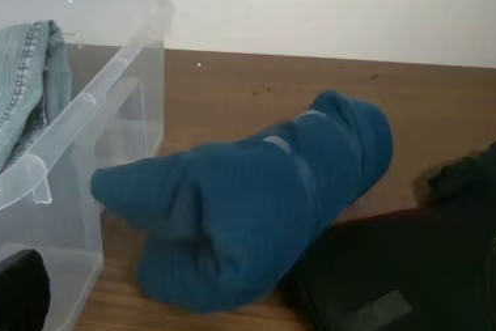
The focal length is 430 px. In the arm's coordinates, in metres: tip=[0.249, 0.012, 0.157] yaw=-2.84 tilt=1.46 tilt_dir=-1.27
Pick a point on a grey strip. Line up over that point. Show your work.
Grey strip: pixel (388, 308)
Where the gripper would land: below the image
Error right in the image ≈ 0.074 m
Error up in the image ≈ 0.071 m
Image right, in the arm's axes = (cos(yaw), sin(yaw)) = (cos(-2.84), sin(-2.84)) = (-0.955, -0.297)
Image up, in the arm's axes = (-sin(yaw), cos(yaw)) = (0.297, -0.955)
Move = error right × image right + error up × image up = 0.074 × (-0.955, -0.297) + 0.071 × (0.297, -0.955) = (-0.050, -0.090) m
Goal = tip + move = (0.249, 0.012) + (-0.050, -0.090) = (0.199, -0.078) m
Distance to move = √((-0.050)² + (-0.090)²) = 0.103 m
Already lined up (within 0.02 m)? 0.103 ≥ 0.02, so no
